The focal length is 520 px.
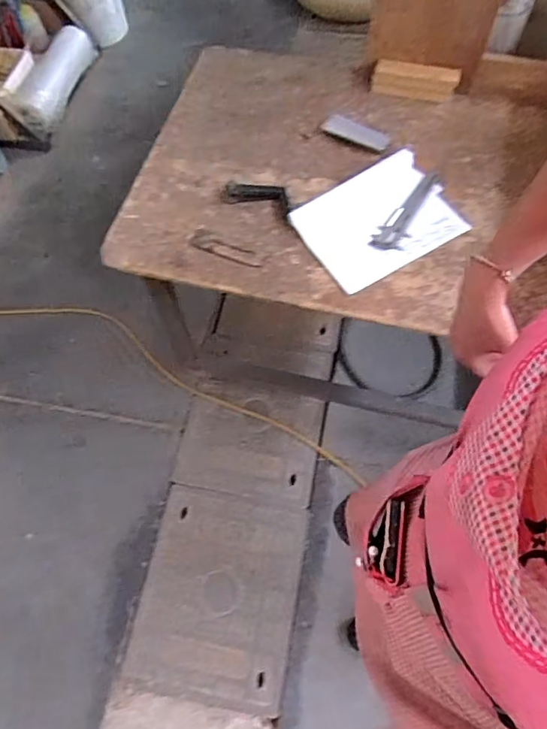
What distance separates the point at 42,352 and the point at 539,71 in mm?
1565

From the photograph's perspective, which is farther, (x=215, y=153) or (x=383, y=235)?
(x=215, y=153)

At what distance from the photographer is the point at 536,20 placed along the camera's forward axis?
4.005 feet

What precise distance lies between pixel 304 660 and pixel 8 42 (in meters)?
2.42

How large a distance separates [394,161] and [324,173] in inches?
5.85

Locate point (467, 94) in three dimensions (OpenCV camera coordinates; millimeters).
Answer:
(444, -618, 1181)

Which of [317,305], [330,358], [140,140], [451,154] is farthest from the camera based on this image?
[140,140]

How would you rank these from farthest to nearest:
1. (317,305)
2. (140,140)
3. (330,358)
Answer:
(140,140) → (330,358) → (317,305)

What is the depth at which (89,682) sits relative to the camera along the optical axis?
1288mm

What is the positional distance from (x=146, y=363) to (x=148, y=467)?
33.4 centimetres

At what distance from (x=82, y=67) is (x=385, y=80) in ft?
5.34

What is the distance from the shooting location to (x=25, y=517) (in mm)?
1414

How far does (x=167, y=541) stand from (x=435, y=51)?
53.81 inches

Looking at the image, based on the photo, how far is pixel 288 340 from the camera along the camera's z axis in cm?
165.2

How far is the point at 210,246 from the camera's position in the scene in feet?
3.36

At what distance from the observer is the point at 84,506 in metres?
1.43

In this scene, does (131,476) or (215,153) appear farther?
(131,476)

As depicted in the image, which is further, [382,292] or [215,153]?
[215,153]

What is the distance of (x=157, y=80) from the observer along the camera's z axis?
2181 mm

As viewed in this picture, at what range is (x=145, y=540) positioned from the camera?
1414mm

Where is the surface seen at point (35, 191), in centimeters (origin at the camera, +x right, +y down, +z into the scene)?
(-86.2, -62.8, 187.2)

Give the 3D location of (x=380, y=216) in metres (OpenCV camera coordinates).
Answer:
(0.216, -0.297, 1.040)

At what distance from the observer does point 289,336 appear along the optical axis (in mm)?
1656
